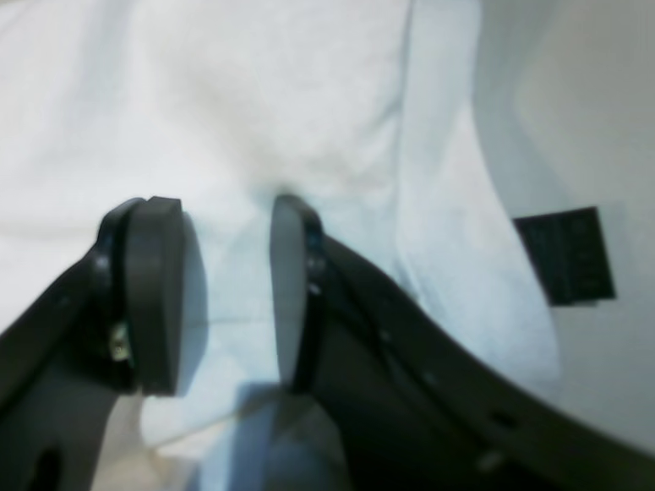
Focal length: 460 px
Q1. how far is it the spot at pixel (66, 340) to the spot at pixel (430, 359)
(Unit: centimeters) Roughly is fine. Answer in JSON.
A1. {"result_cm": 6}

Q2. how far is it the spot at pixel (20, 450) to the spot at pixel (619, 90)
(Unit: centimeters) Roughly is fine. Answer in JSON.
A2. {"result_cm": 15}

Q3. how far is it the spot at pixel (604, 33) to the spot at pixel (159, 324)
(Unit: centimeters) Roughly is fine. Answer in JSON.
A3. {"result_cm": 13}

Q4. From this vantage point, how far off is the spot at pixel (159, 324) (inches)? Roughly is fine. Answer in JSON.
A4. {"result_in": 3}

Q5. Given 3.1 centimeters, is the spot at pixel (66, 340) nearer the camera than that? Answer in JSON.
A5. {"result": false}

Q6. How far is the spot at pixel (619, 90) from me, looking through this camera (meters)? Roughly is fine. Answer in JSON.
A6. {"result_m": 0.13}

